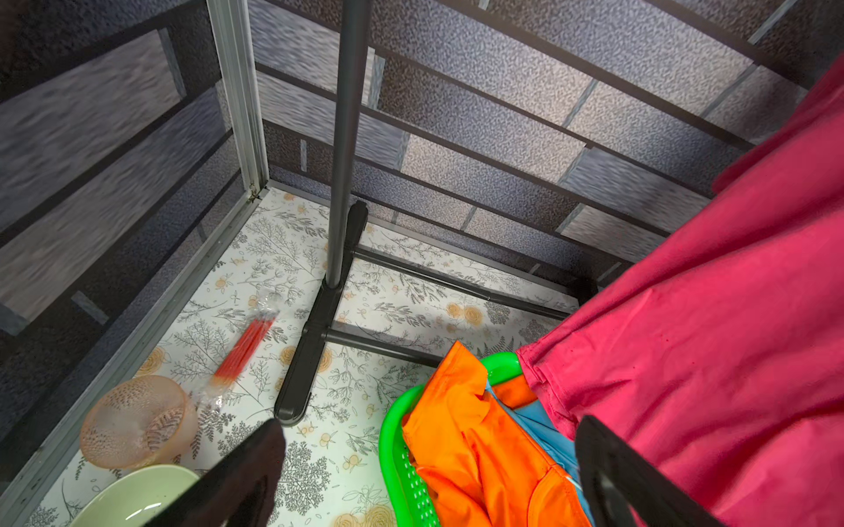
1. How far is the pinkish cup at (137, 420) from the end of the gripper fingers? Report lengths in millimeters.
about 377 millimeters
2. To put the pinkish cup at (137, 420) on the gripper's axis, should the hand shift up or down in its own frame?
down
